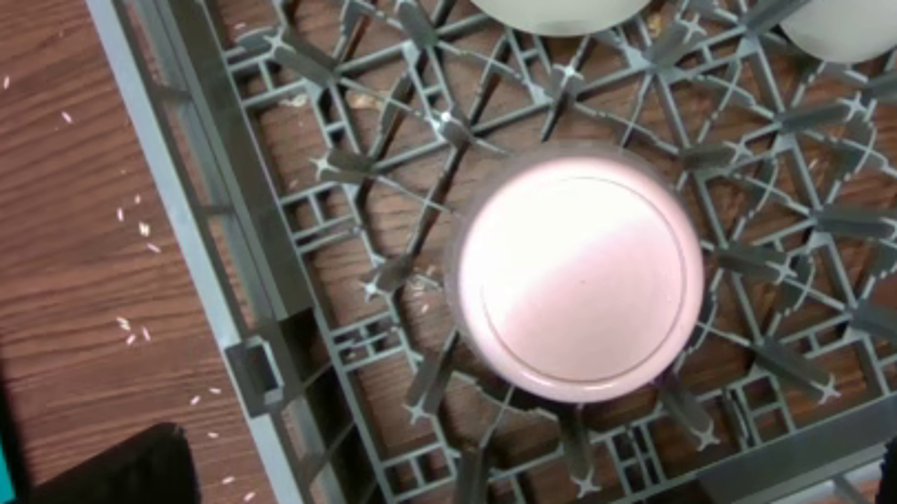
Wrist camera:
Prompt: Was the camera aimed too far right to have the grey dishwasher rack seen at (277, 405) centred?
(A) yes
(B) no
Response: A

Prompt: For the longest reach from an image edge to the grey dishwasher rack seen at (277, 405), should the arm enter from the right or left edge?
(A) left
(B) right
Response: B

